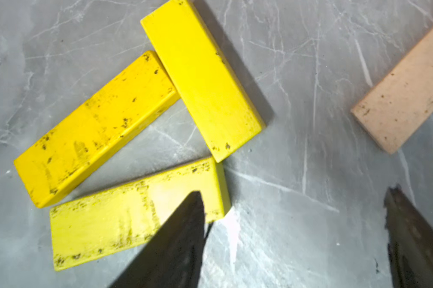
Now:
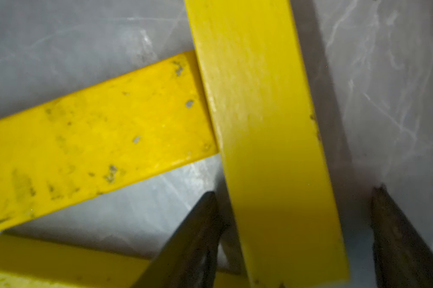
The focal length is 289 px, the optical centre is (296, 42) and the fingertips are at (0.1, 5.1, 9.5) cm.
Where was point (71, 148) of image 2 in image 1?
[102, 118]
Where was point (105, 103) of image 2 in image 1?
[115, 88]
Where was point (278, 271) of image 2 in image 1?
[224, 138]
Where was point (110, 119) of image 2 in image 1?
[118, 95]
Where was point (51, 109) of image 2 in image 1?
[88, 102]
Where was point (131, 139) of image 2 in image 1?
[132, 101]
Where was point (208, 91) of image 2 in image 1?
[164, 62]
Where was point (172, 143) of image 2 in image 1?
[152, 94]
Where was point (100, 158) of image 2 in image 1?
[118, 117]
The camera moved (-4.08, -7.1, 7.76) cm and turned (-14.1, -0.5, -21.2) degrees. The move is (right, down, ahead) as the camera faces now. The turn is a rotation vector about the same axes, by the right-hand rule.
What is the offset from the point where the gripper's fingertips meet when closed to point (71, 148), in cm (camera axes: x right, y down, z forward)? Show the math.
Match in image 1: (102, 118)
Lens distortion: small
Without the rotation = (102, 118) rotated by (14.1, 0.5, 21.2) degrees = (105, -27)
Shift in y = -27 - 148 = -175 px
Pixels from centre = -27 - 42 = -69 px
Depth = (focal length * move down - pixels from centre * move ahead) / shift = (289 * (-7.1) - (-69) * 7.76) / (-175) = (-2051.9 - (-535.44)) / (-175) = -1516.46 / (-175) = 8.7 cm
Right of the camera ~ -6.8 cm
Down from the camera ~ 3.0 cm
From the fingertips = (right, down, depth) - fingertips = (-6.8, 3.0, 8.7) - (0.1, 5.1, 9.5) = (-6.9, -2.1, -0.8) cm
Between the fingers? no
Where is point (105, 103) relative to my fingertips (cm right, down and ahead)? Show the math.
Match in image 1: (115, 88)
Lens distortion: small
Without the rotation = (115, 88) rotated by (14.1, 0.5, 21.2) degrees = (124, -51)
Shift in y = -51 - 103 = -154 px
Pixels from centre = -51 - 42 = -93 px
Depth = (focal length * move down - pixels from centre * move ahead) / shift = (289 * (-7.1) - (-93) * 7.76) / (-154) = (-2051.9 - (-721.68)) / (-154) = -1330.22 / (-154) = 8.6 cm
Right of the camera = (x - centre x) * depth / focal length = (105 - 296) * 8.6 / 289 = -5.7 cm
Down from the camera = (y - centre y) * depth / focal length = (103 - 42) * 8.6 / 289 = 1.8 cm
From the fingertips = (right, down, depth) - fingertips = (-5.7, 1.8, 8.6) - (0.1, 5.1, 9.5) = (-5.8, -3.3, -0.9) cm
Between the fingers? no
